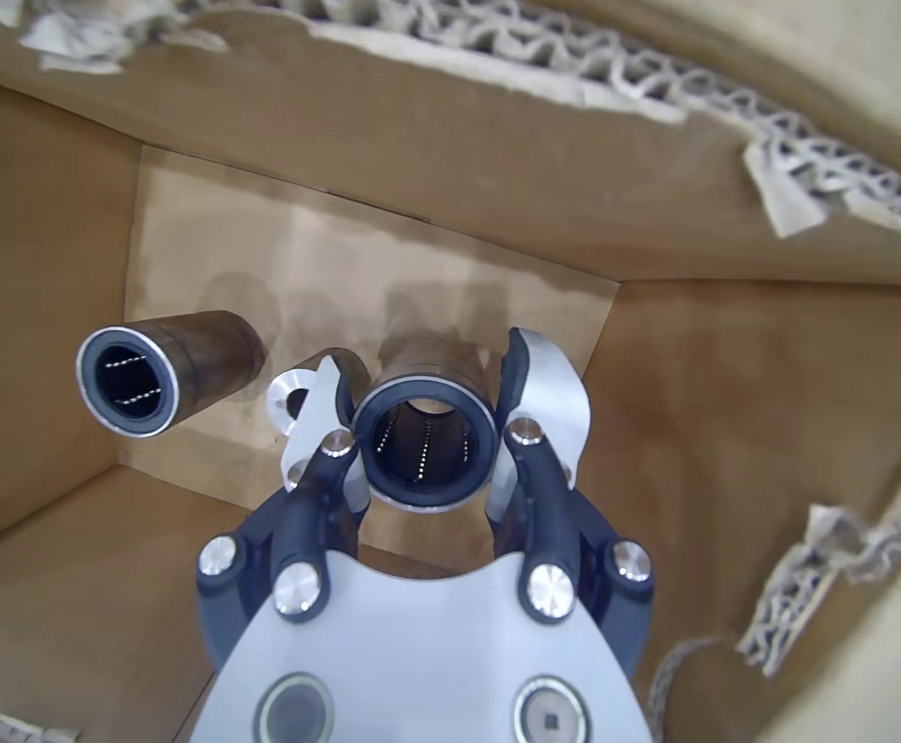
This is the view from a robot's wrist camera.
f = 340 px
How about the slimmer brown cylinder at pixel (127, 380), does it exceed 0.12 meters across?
nope

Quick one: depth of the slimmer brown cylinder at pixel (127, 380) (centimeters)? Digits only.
15.5

